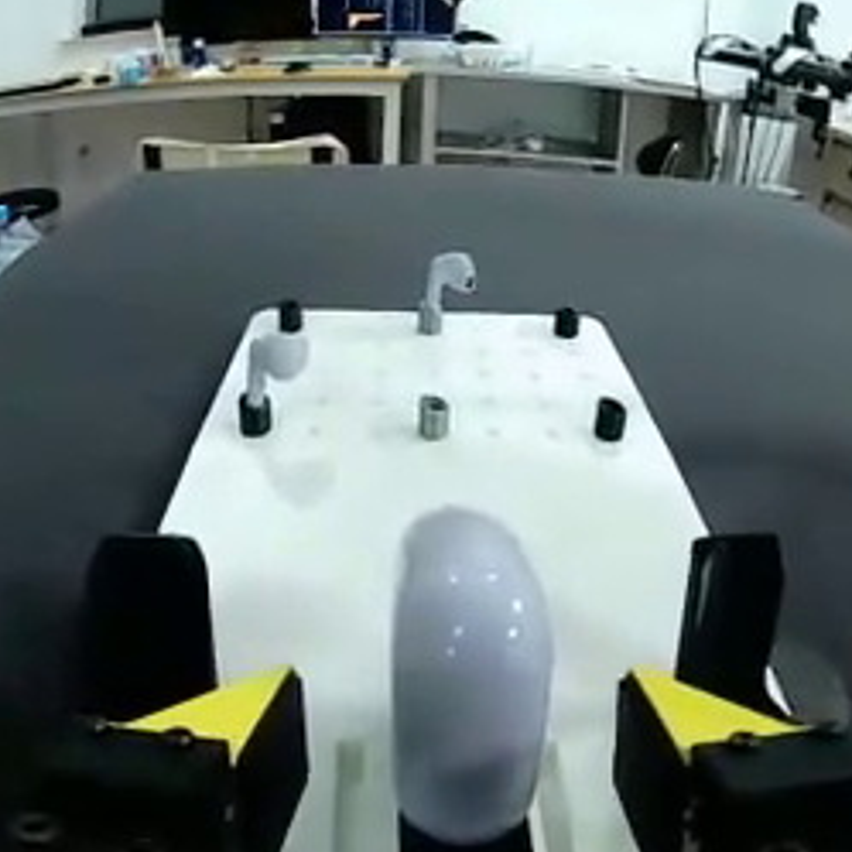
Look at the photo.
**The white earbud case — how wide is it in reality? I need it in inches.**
About 0.9in.

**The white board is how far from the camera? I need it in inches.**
About 8.1in.

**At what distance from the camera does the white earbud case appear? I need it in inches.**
About 3.8in.

